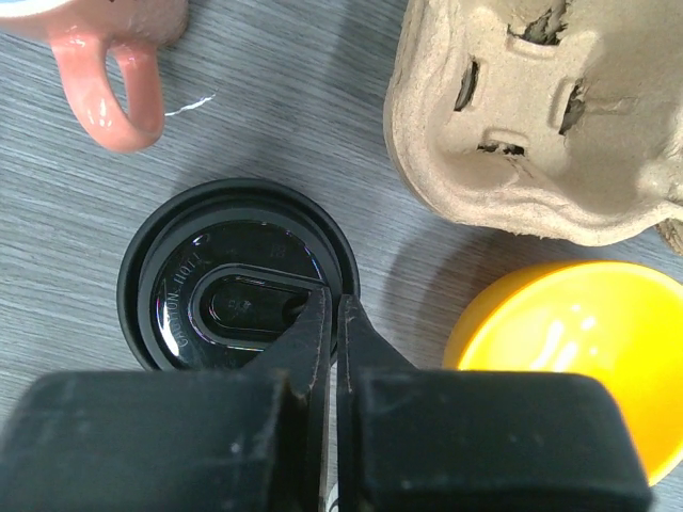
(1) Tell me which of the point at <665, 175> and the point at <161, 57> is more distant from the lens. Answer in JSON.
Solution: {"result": "point at <161, 57>"}
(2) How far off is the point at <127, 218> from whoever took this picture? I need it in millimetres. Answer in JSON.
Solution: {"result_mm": 189}
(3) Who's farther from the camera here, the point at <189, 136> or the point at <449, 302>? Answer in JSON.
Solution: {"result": "point at <449, 302>"}
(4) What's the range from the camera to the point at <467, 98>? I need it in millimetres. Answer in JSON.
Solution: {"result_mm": 171}
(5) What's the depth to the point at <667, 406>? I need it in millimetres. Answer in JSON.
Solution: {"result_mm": 180}
